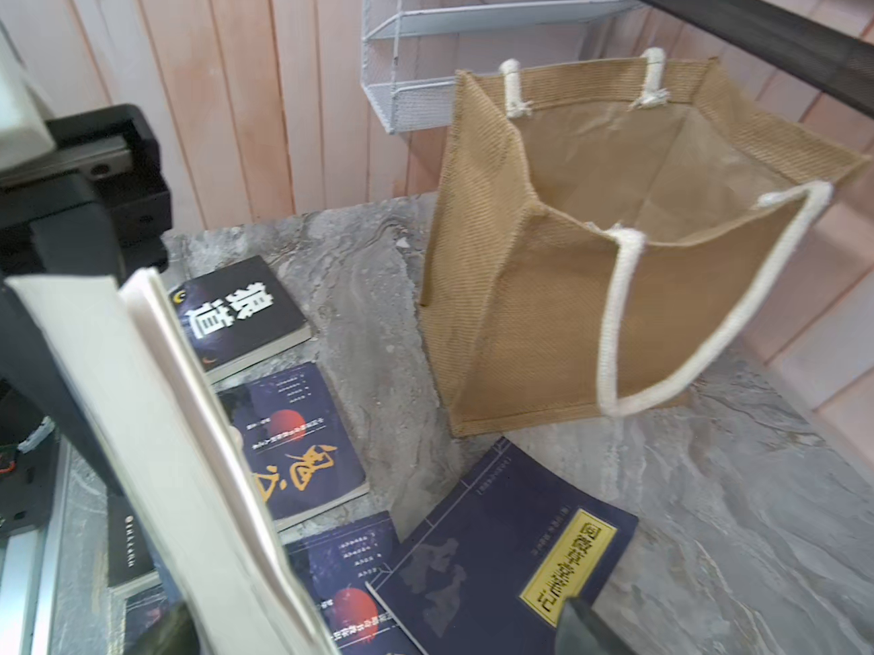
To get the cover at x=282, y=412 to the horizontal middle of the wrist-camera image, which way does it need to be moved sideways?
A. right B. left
A
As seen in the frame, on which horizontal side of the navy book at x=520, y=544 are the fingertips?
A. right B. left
B
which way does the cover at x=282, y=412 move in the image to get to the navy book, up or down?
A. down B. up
A
